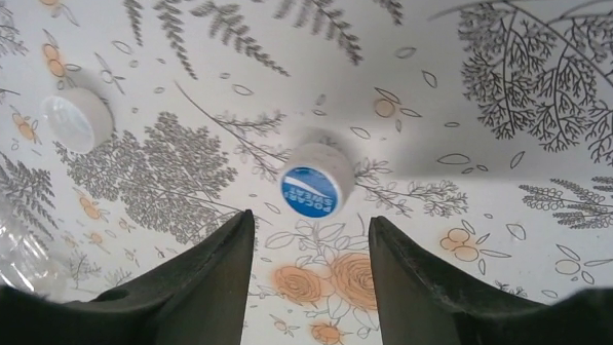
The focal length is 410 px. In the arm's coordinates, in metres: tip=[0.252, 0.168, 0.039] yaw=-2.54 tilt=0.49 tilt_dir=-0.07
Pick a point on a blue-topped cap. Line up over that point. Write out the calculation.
Blue-topped cap: at (315, 185)
Going straight down, the gripper lands at: (325, 199)
Offset right in the image ~ -0.004 m
Offset up in the image ~ 0.006 m
Image right, in the arm's axes = (cos(yaw), sin(yaw)) = (cos(-2.54), sin(-2.54)) = (-0.824, -0.566)
Image up, in the arm's axes = (-sin(yaw), cos(yaw)) = (0.566, -0.824)
Move = offset right * image right + offset up * image up = -0.004 * (-0.824, -0.566) + 0.006 * (0.566, -0.824) = (0.007, -0.003) m
Target = tip + move = (0.252, 0.168) + (0.007, -0.003) = (0.259, 0.165) m
Distance to move = sqrt(0.007**2 + (-0.003)**2) = 0.008 m
Lined up before the move (within 0.02 m)? 0.008 < 0.02, so yes
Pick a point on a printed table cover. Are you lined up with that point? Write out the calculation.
Printed table cover: at (519, 79)
Going straight down, the gripper lands at: (325, 199)
Offset right in the image ~ 0.058 m
Offset up in the image ~ 0.053 m
Image right, in the arm's axes = (cos(yaw), sin(yaw)) = (cos(-2.54), sin(-2.54)) = (-0.824, -0.566)
Image up, in the arm's axes = (-sin(yaw), cos(yaw)) = (0.566, -0.824)
Move = offset right * image right + offset up * image up = 0.058 * (-0.824, -0.566) + 0.053 * (0.566, -0.824) = (-0.018, -0.076) m
Target = tip + move = (0.252, 0.168) + (-0.018, -0.076) = (0.234, 0.092) m
Distance to move = sqrt((-0.018)**2 + (-0.076)**2) = 0.078 m
Lined up (within 0.02 m)? 0.078 >= 0.02, so no
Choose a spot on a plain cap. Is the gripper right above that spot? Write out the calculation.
Plain cap: at (75, 121)
Going straight down, the gripper lands at: (325, 199)
Offset right in the image ~ -0.133 m
Offset up in the image ~ 0.010 m
Image right, in the arm's axes = (cos(yaw), sin(yaw)) = (cos(-2.54), sin(-2.54)) = (-0.824, -0.566)
Image up, in the arm's axes = (-sin(yaw), cos(yaw)) = (0.566, -0.824)
Move = offset right * image right + offset up * image up = -0.133 * (-0.824, -0.566) + 0.010 * (0.566, -0.824) = (0.115, 0.067) m
Target = tip + move = (0.252, 0.168) + (0.115, 0.067) = (0.367, 0.235) m
Distance to move = sqrt(0.115**2 + 0.067**2) = 0.133 m
Lined up (within 0.02 m)? 0.133 >= 0.02, so no
